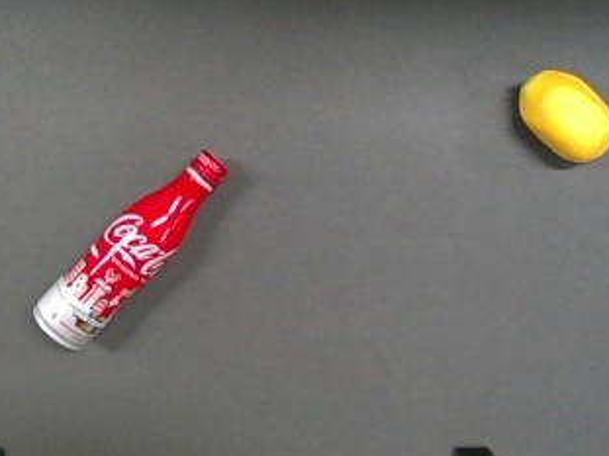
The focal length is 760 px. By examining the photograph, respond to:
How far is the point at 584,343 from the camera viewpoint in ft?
2.118

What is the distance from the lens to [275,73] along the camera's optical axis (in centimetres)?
62.6

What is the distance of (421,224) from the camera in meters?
0.636

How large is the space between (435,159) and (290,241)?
0.456ft

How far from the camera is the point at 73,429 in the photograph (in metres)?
0.638

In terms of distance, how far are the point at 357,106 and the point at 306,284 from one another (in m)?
0.155

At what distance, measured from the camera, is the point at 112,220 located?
0.629 metres

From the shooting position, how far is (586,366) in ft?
2.121

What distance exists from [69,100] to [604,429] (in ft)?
1.731

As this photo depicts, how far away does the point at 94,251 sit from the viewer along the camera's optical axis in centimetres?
59.3

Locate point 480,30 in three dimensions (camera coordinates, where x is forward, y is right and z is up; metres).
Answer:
(0.629, 0.146, 0.165)

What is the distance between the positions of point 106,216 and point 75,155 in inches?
2.26

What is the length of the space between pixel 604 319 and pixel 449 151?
192 mm

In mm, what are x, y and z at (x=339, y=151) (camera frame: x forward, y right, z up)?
(631, 29, 64)

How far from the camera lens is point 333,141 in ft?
2.068

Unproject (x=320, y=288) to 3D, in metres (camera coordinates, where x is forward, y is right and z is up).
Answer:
(0.637, 0.012, -0.050)

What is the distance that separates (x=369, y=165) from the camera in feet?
2.075

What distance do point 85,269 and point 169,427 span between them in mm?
157
